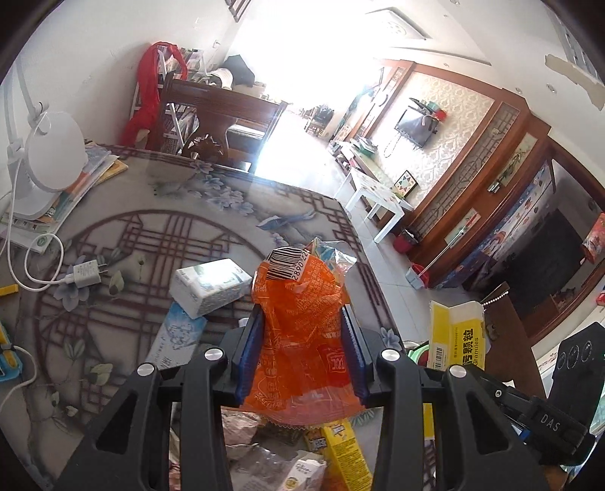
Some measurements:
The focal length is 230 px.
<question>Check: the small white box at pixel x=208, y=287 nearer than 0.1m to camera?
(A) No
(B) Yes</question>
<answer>A</answer>
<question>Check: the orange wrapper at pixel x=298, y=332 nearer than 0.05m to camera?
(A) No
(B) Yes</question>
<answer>A</answer>
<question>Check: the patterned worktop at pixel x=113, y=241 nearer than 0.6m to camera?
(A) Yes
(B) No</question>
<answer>A</answer>
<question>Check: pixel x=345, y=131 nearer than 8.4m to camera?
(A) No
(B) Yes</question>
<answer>B</answer>
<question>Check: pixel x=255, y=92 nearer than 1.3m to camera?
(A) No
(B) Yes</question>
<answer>A</answer>
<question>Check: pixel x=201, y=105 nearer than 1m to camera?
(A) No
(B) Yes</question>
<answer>B</answer>
